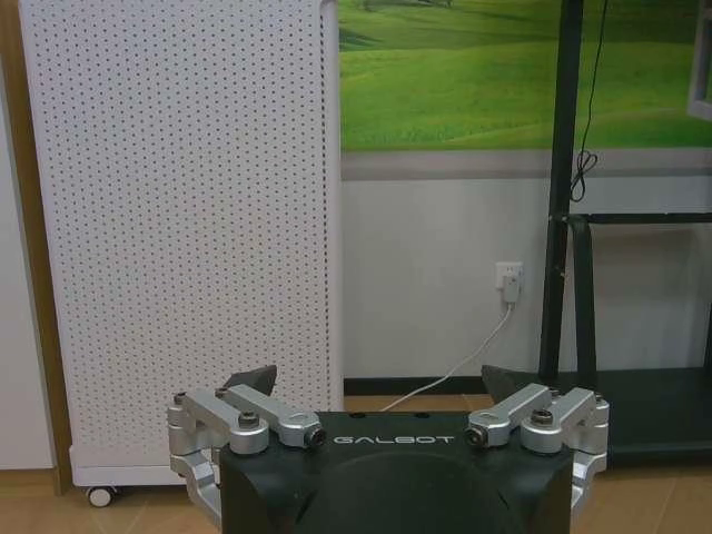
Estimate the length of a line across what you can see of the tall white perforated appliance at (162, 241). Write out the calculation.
True size ≈ 55.7 cm
Edges: (49, 243), (338, 239)
Size in the image = √((338 - 49)² + (243 - 239)²) = 289 px
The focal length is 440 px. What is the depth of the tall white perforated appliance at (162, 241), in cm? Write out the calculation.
Depth = focal length × true size / size in the image = 440 × 55.7 / 289 = 84.8 cm
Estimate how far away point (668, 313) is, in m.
1.41
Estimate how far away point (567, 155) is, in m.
1.20
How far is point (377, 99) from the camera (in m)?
1.30
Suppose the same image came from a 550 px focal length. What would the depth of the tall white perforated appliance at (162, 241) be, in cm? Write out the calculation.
Depth = focal length × true size / size in the image = 550 × 55.7 / 289 = 106.0 cm
